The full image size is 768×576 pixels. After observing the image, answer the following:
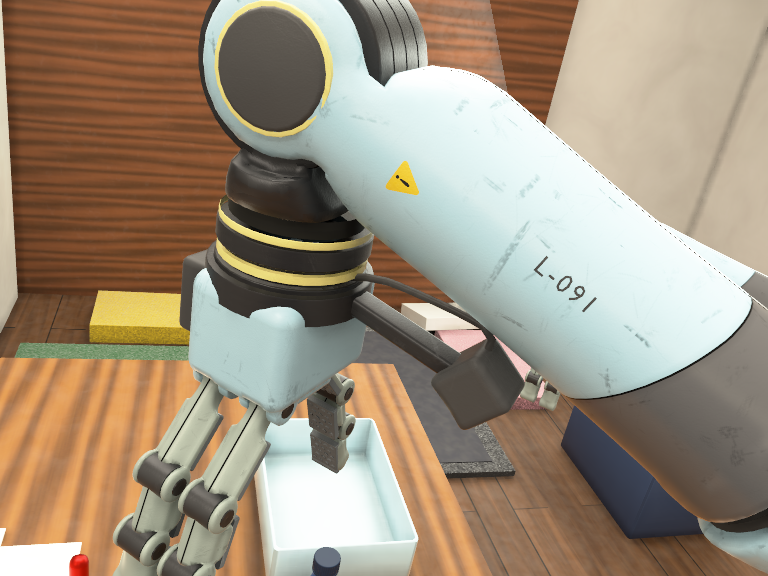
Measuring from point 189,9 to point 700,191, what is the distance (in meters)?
2.73

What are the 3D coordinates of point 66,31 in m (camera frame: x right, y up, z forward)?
(-1.184, 0.956, 2.568)

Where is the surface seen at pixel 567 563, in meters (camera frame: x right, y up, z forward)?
(0.555, -0.833, 2.082)

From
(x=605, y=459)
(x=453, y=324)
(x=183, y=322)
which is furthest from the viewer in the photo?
(x=453, y=324)

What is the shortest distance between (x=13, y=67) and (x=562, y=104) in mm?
2353

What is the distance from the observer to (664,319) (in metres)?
0.21

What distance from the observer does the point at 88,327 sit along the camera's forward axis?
2810mm

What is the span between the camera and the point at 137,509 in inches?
11.23

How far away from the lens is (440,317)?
10.406ft

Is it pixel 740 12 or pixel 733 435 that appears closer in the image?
pixel 733 435

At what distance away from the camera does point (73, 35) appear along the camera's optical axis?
2.58m

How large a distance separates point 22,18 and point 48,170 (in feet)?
1.88

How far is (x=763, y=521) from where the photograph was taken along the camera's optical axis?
8.79 inches

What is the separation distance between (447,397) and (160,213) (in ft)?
9.50

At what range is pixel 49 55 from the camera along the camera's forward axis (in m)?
2.59

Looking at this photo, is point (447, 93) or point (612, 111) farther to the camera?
point (612, 111)

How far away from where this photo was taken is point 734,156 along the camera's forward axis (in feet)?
11.60

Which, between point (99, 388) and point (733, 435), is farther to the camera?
point (99, 388)

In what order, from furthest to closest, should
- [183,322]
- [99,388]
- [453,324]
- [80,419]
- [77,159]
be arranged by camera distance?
[453,324] > [77,159] > [99,388] > [80,419] > [183,322]

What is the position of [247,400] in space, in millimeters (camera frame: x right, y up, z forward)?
(-56, -46, 283)

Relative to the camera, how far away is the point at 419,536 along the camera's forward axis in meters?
1.06

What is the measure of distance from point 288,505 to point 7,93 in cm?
227.8

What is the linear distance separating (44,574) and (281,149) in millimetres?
866
